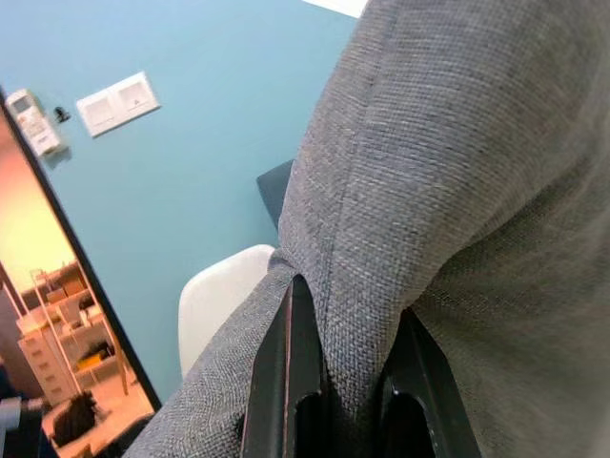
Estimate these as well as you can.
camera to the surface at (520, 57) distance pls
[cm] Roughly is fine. Maybe 6 centimeters.
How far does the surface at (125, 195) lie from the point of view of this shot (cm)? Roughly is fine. It's about 85 centimeters away.
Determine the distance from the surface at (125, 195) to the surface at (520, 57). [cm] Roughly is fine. About 90 centimeters apart.
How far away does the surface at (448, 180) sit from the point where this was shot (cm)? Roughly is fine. It's 6 centimeters away.
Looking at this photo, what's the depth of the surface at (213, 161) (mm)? The camera is 840 millimeters from the surface at (213, 161).
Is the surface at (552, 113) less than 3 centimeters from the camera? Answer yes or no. No.
